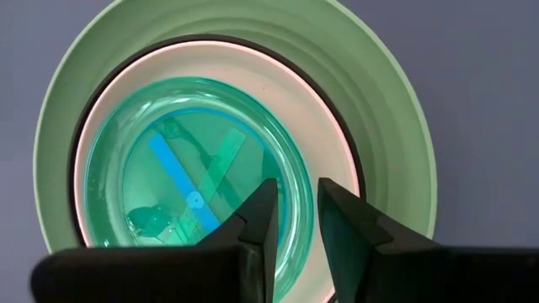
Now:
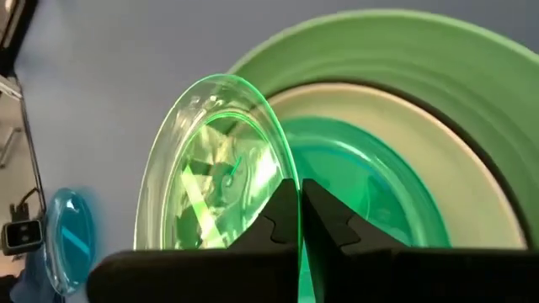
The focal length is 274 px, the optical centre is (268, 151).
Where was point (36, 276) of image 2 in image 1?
out of view
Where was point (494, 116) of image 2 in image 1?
[320, 55]
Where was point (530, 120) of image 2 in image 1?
[342, 54]
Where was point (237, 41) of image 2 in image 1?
[79, 15]
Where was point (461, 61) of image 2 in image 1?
[288, 11]
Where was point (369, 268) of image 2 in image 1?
on the gripper
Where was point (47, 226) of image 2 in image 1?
out of view
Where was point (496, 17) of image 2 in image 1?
out of view
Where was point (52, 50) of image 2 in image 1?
out of view
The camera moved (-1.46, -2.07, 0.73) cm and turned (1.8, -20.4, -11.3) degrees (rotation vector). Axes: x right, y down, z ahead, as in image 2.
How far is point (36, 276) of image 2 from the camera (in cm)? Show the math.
Match in image 1: out of view, so can't triangulate
Depth by eye ≈ 46.6 cm
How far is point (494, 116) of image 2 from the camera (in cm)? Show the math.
Match in image 1: (320, 55)
Lens distortion: small
Without the rotation = (320, 55) rotated by (-1.8, 20.4, 11.3) degrees = (453, 74)
Parallax in y = 74 - 116 = -42 px
Pixels from centre = 74 - 151 = -77 px
Depth = (focal length × move down - pixels from centre × move ahead) / parallax = (274 × (-2.07) - (-77) × 0.73) / (-42) = (-567.18 - (-56.21)) / (-42) = -510.97 / (-42) = 12.2 cm
